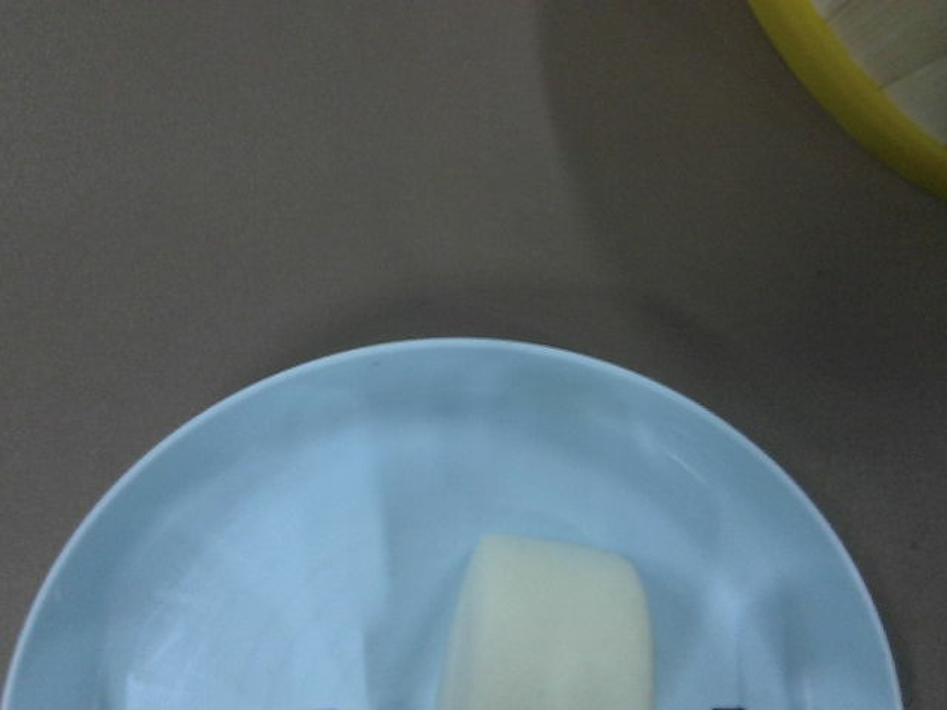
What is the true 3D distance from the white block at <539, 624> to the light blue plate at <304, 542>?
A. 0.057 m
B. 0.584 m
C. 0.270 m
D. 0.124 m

A.

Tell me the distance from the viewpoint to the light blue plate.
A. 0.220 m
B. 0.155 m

B.

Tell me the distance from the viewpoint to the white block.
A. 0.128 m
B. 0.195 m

A.

